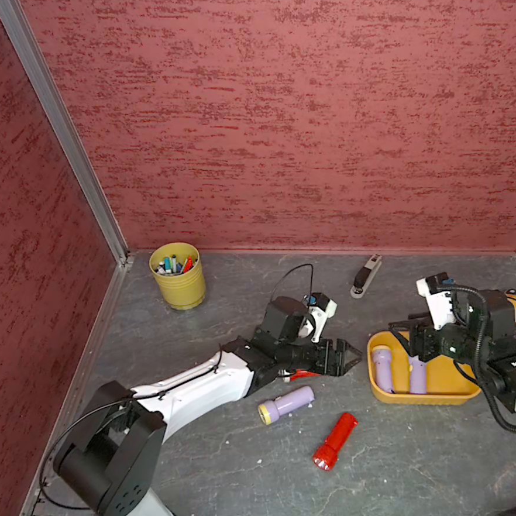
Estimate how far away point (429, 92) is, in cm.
89.6
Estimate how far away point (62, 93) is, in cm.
90.9
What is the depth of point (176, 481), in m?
0.840
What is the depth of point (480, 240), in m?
1.231
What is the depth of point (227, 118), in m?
0.944
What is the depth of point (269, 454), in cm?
86.8
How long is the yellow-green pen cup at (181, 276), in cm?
17.8
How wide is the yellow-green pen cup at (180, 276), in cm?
11.1
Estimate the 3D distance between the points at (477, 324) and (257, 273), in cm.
69.6
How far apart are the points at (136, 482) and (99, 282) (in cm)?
82.8
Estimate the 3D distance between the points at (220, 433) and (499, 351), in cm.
57.6
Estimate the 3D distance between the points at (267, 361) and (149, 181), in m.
0.672
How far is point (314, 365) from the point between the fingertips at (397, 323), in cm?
18.4
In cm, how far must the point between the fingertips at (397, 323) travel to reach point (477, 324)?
21.1
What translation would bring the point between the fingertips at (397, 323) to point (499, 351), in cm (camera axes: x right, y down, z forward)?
10.9, 2.7, -19.1
